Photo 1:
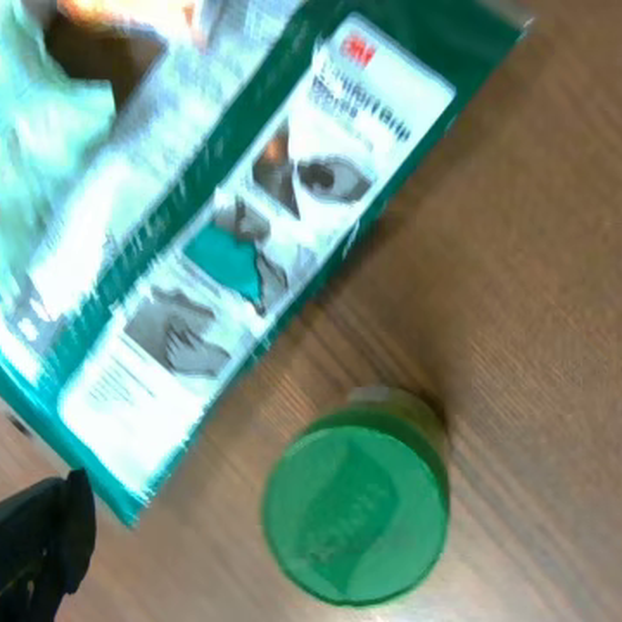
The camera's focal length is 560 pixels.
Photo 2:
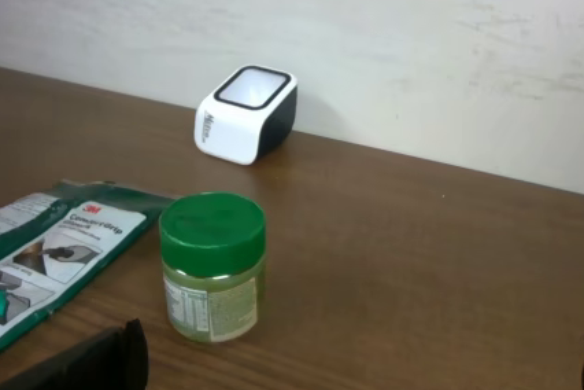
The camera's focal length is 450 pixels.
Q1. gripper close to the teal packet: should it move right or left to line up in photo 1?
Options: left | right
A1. left

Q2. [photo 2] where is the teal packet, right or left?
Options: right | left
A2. left

